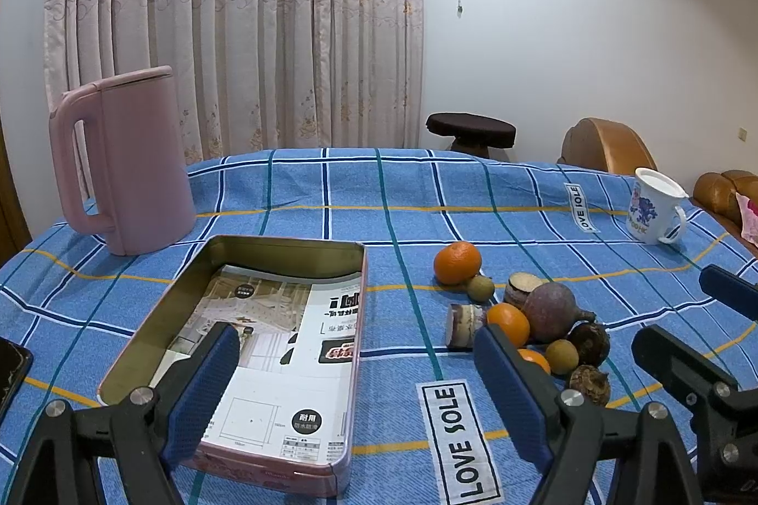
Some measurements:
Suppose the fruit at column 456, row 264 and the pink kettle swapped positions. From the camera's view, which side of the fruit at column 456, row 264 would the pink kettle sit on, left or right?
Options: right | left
right
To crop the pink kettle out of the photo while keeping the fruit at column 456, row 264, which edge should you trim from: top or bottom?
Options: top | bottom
top
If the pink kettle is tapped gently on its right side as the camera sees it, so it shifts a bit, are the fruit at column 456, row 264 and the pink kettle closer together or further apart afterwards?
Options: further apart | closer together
further apart
